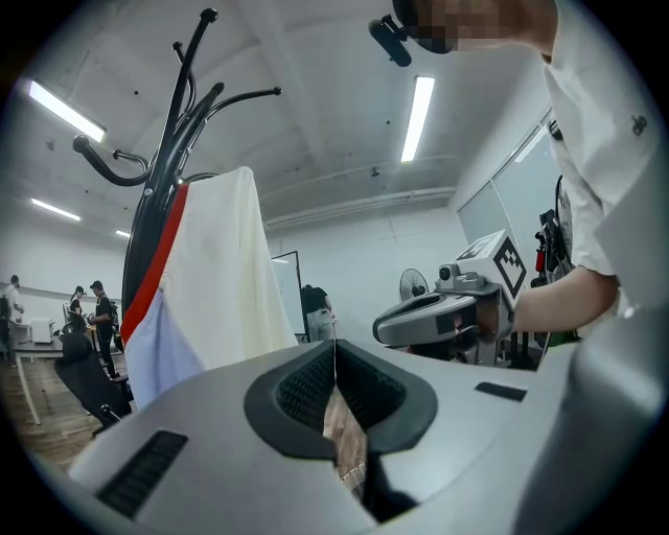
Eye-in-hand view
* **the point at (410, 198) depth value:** 2.81 m
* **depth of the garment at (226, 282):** 0.14 m
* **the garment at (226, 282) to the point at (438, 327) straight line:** 0.21 m
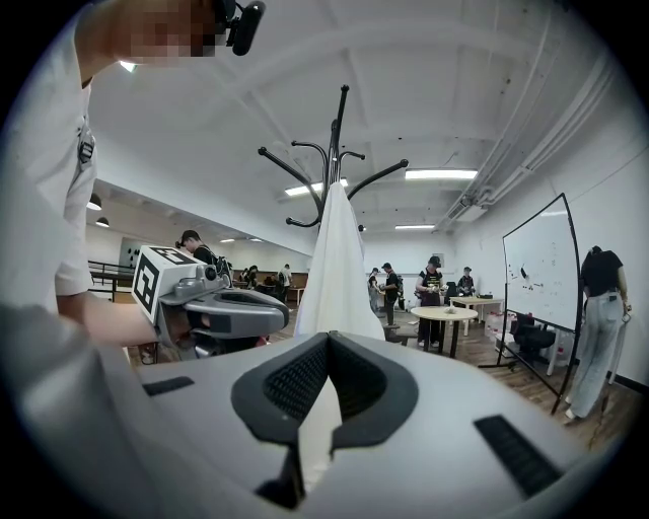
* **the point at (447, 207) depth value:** 3.87 m
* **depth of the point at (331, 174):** 0.40 m
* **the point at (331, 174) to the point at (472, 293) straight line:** 4.80 m
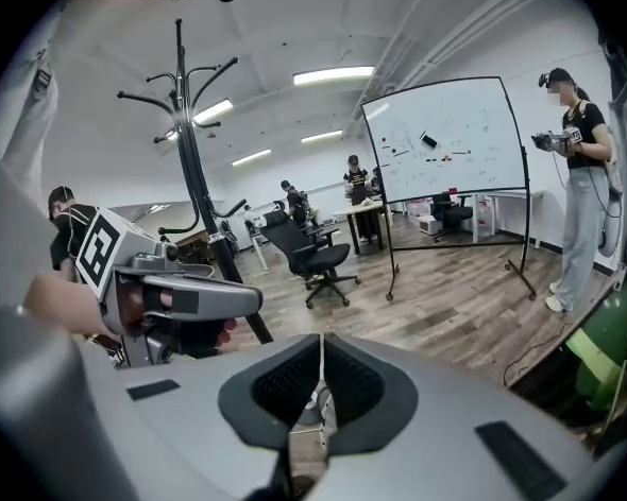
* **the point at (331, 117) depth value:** 4.05 m
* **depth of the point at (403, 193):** 1.18 m
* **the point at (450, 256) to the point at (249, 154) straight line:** 5.81 m
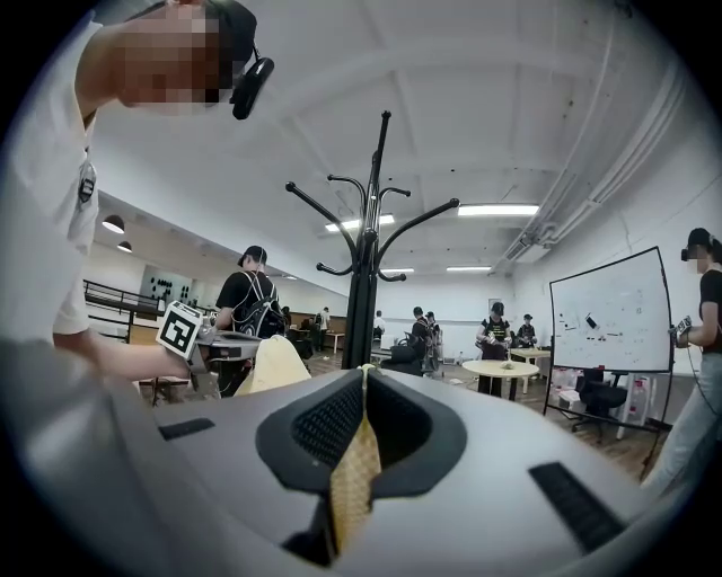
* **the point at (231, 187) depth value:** 2.30 m
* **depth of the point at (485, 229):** 3.40 m
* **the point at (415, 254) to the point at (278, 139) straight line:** 4.38 m
